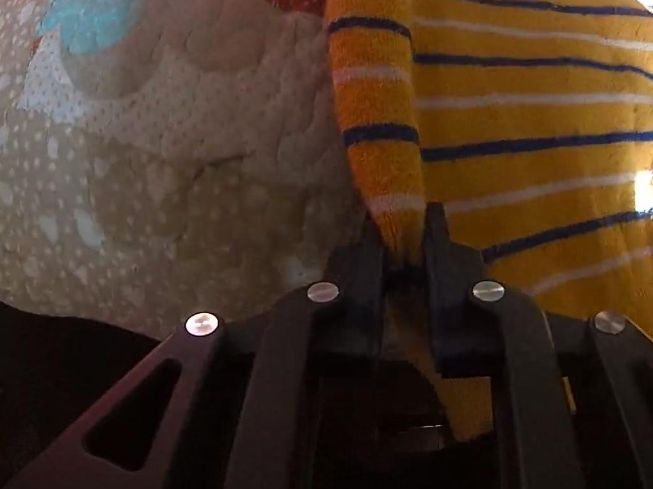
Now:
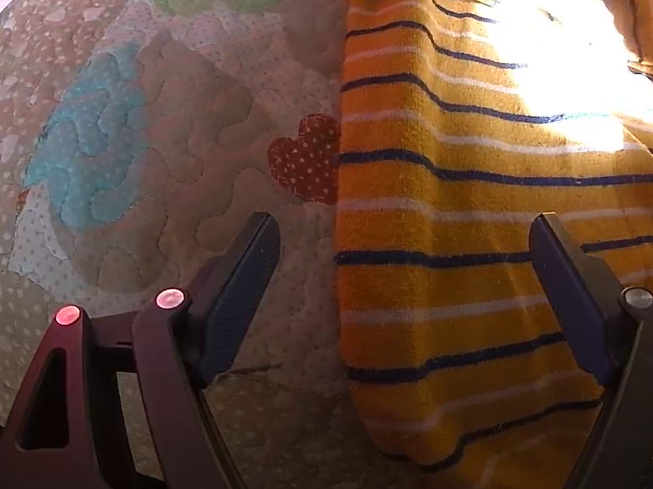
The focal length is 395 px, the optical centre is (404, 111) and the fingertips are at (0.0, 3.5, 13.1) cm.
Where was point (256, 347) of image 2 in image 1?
[231, 134]
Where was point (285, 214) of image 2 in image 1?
[267, 21]
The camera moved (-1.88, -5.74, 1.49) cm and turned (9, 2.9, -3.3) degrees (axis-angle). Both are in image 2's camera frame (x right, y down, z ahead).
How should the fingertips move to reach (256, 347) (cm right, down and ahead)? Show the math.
Same point in image 1: (231, 134)
Lens distortion: too large to triangulate
Depth by eye: about 11.5 cm
Right of the camera: about -5.3 cm
Down from the camera: about 8.4 cm
Offset = (right, down, depth) - fingertips = (-5.3, 8.4, 11.5) - (0.0, 3.5, 13.1) = (-5.3, 4.9, -1.6) cm
Between the fingers? no
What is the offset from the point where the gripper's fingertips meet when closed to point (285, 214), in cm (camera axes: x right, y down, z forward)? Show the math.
Same point in image 1: (267, 21)
Lens distortion: too large to triangulate
Depth by eye: about 14.6 cm
Right of the camera: about -4.7 cm
Down from the camera: about 4.0 cm
Offset = (right, down, depth) - fingertips = (-4.7, 4.0, 14.6) - (0.0, 3.5, 13.1) = (-4.7, 0.5, 1.5) cm
Between the fingers? maybe
